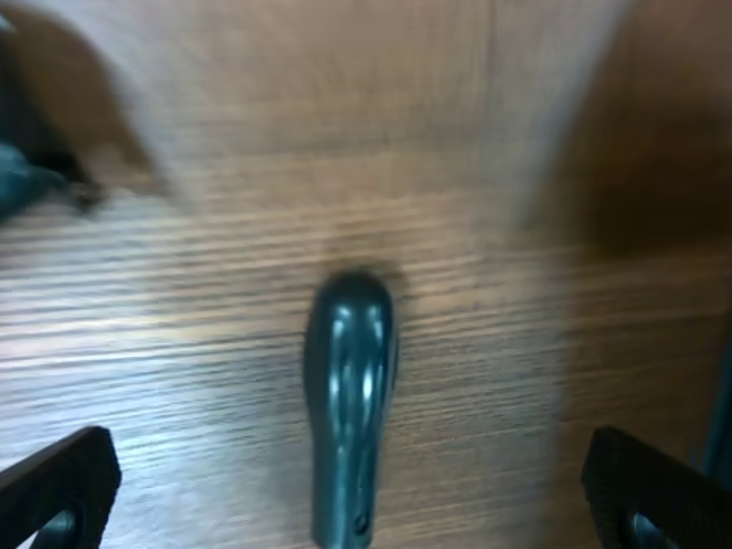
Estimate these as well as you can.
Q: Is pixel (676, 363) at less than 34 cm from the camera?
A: yes
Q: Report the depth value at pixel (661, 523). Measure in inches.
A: 2.9 in
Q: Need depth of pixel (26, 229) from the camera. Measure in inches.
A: 4.3 in
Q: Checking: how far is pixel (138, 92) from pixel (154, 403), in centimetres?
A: 7.6 cm
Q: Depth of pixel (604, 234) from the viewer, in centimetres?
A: 13.3 cm
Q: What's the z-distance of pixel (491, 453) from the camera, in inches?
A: 5.8 in
